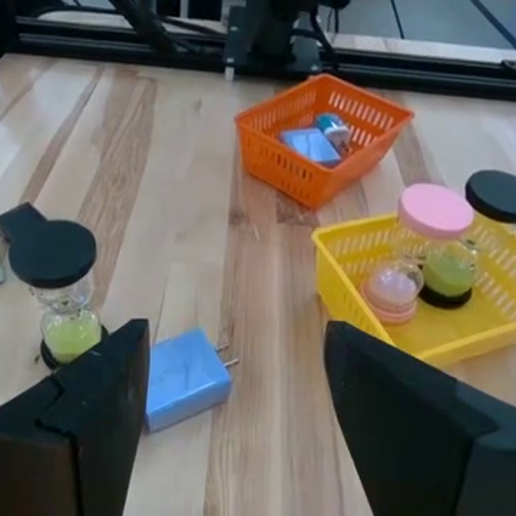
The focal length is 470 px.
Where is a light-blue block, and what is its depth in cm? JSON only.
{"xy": [188, 374], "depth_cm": 28.2}
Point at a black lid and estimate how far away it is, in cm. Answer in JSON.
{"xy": [500, 194], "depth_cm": 29.9}
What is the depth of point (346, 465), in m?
0.276
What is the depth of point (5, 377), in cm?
30.3
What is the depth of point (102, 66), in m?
0.615
